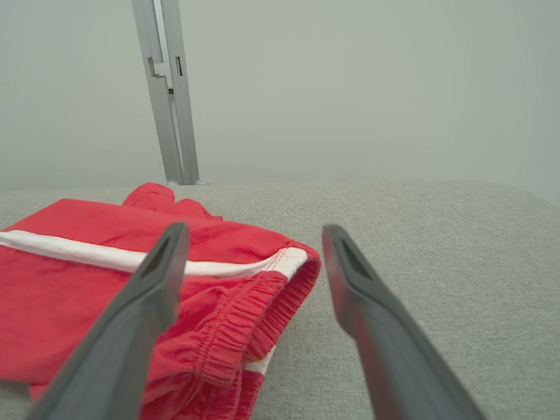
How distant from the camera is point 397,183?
1.532 feet

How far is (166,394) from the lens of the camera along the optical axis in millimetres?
162

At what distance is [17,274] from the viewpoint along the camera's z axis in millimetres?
221

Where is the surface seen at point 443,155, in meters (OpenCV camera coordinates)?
(0.359, -0.121, 0.783)

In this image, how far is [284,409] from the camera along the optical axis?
19.6cm

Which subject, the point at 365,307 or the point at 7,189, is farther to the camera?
the point at 7,189

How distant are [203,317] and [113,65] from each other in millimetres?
639

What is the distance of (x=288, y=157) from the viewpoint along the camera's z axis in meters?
0.749

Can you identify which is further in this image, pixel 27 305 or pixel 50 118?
pixel 50 118

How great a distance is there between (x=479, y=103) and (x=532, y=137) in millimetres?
162

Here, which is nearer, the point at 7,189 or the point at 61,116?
the point at 61,116

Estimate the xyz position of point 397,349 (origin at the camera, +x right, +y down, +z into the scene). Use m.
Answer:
(0.022, 0.027, 0.068)

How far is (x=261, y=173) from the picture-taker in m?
0.761

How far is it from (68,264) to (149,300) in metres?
0.190

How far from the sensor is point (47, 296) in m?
0.210

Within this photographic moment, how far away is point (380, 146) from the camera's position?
2.483 feet

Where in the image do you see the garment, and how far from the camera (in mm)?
[65,283], 215 mm

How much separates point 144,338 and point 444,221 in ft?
1.201
